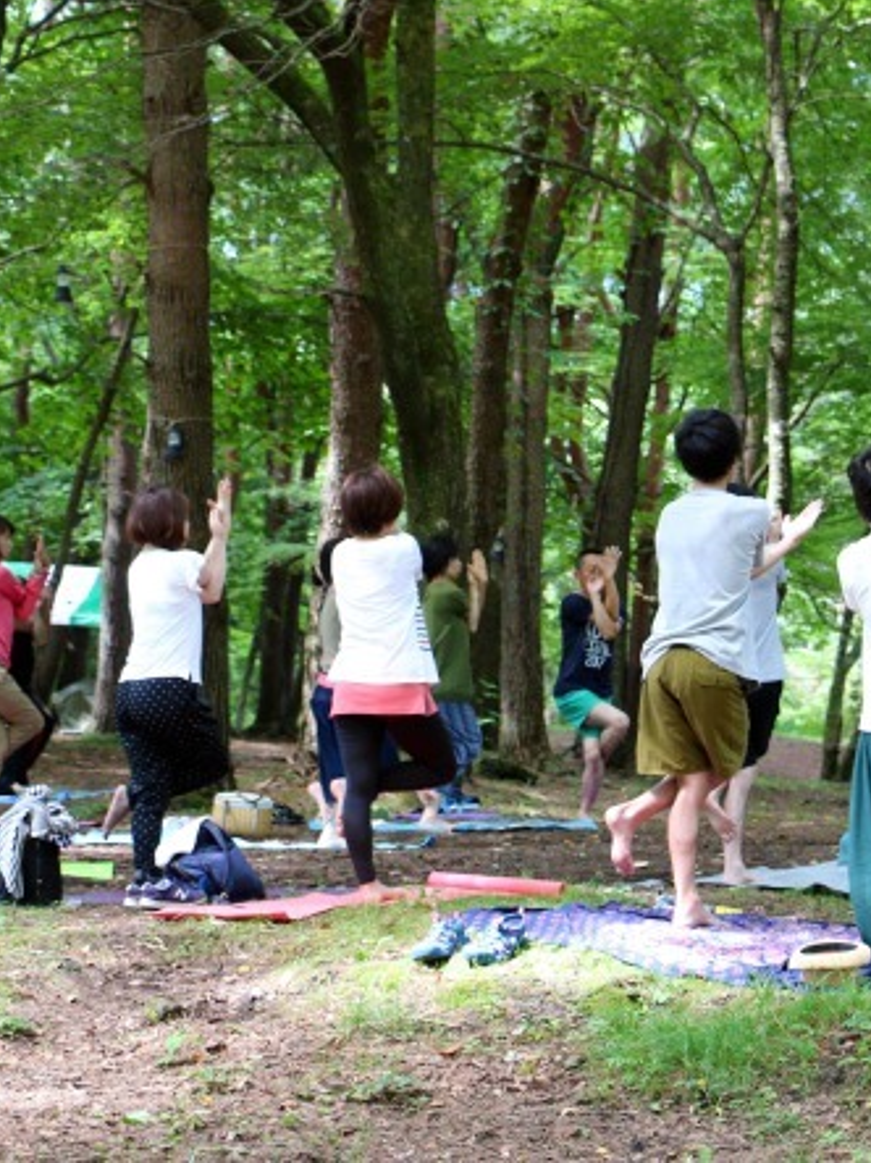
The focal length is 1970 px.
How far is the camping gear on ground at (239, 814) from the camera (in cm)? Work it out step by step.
Edge pixels: (210, 813), (274, 813)
Real span ≈ 36.8 cm
Span in pixels = 274 − 210 = 64 px
Depth = focal length × real span ÷ span in pixels = 1970 × 36.8 ÷ 64 = 1132.8 cm
